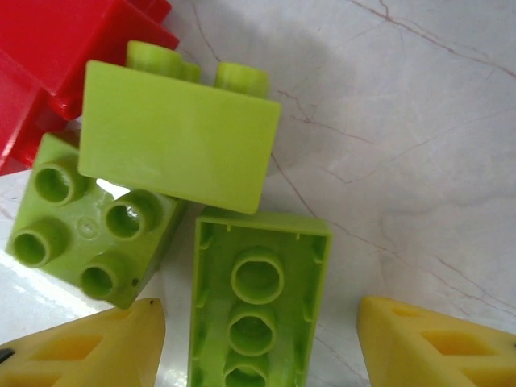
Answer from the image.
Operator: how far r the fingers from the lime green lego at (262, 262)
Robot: I estimate 21 millimetres.
